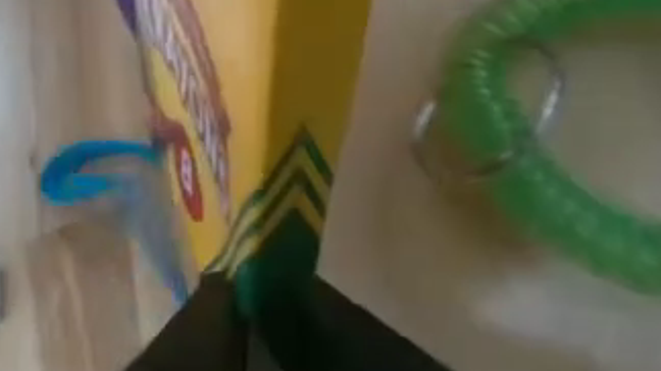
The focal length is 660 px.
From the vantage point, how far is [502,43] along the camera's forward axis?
4.31 inches

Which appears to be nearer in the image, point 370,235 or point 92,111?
point 370,235

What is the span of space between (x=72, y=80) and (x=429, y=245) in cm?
10.9

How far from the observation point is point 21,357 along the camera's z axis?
0.524 ft

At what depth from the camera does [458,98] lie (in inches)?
4.33

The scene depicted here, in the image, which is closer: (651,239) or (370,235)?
(651,239)

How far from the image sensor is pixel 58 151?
16.7 cm

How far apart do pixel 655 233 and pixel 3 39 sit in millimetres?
180

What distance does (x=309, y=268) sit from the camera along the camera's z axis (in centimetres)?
8.9

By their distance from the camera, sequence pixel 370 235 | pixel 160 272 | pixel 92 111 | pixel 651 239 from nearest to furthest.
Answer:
pixel 651 239 → pixel 370 235 → pixel 160 272 → pixel 92 111

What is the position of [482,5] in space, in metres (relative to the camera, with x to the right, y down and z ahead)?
(0.025, -0.030, 0.117)

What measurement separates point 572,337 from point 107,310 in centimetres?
9.7

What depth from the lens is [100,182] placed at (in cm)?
15.6

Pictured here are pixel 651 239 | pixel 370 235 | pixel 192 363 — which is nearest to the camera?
pixel 192 363

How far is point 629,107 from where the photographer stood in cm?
10.3

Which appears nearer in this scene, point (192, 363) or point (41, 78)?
point (192, 363)

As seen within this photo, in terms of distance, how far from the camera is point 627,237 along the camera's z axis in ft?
0.318

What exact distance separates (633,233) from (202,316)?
5.9 cm

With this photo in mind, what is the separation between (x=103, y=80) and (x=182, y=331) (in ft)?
0.335

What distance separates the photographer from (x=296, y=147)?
76 millimetres

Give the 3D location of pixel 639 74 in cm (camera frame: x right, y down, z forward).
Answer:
(4.3, -1.6, 10.3)

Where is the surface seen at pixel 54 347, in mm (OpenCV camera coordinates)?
(-68, 40, 154)
